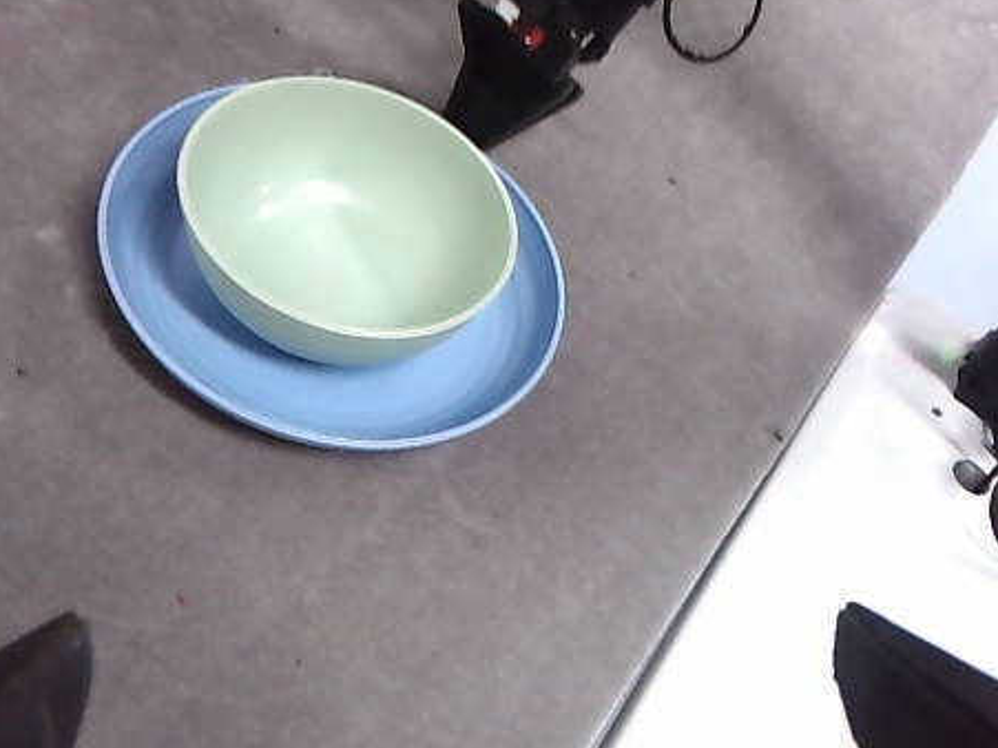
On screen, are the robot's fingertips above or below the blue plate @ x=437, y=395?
below

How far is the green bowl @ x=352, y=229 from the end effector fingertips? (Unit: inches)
14.2 inches

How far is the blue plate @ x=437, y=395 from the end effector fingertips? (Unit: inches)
12.0 inches

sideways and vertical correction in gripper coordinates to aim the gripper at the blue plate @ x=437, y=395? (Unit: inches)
left by 0.5 inches; down by 3.1 inches

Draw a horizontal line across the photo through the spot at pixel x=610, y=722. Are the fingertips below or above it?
above

